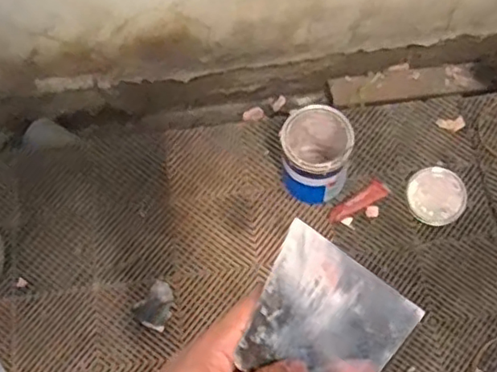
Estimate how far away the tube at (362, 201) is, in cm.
158.4
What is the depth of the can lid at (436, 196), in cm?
160.0
